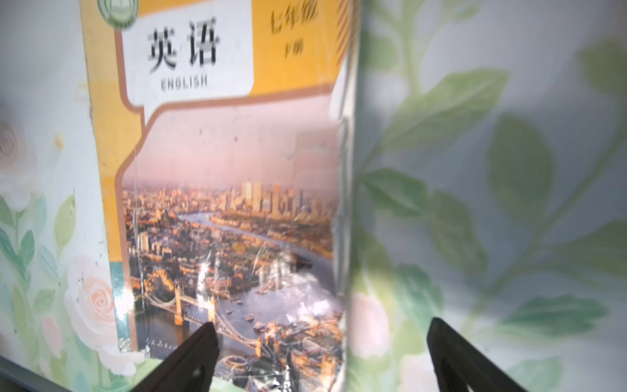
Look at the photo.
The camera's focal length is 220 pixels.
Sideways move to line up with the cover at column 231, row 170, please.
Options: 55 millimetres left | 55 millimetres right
55 millimetres left
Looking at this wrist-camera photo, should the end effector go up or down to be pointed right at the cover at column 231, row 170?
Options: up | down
up
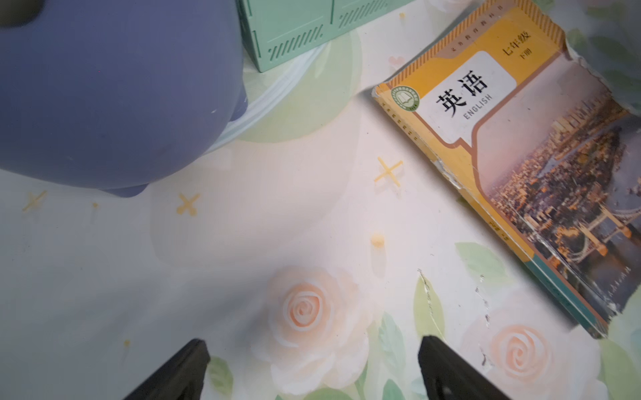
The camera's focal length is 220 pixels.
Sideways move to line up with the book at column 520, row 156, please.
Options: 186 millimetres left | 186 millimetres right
186 millimetres right
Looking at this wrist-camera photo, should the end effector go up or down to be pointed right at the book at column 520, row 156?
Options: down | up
up
